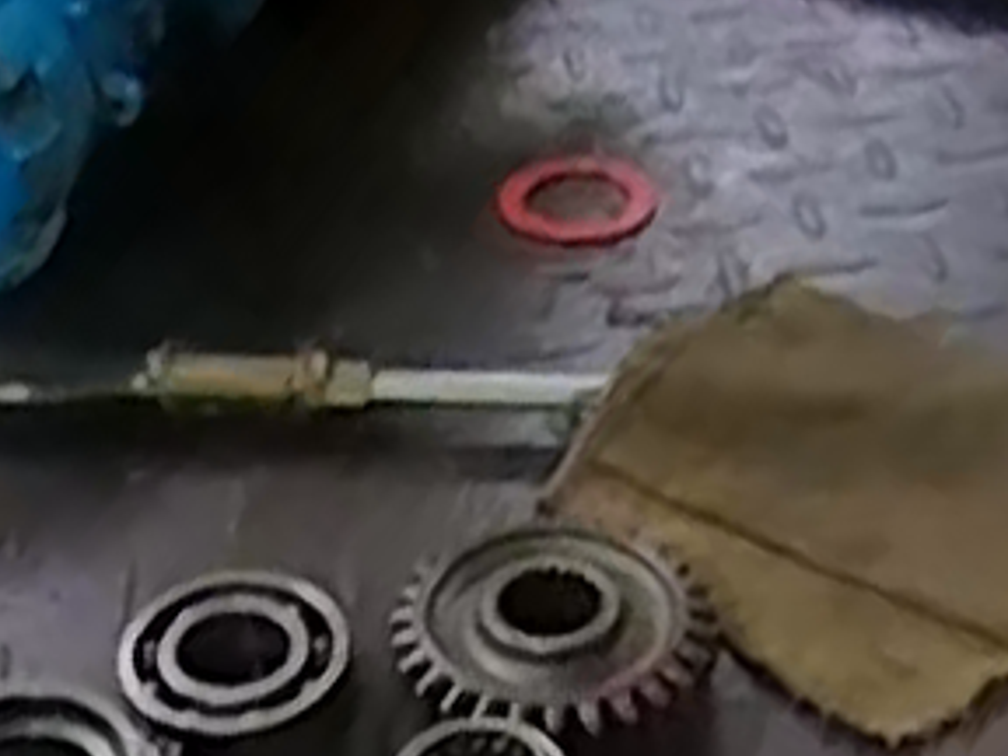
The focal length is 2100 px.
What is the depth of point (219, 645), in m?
0.462
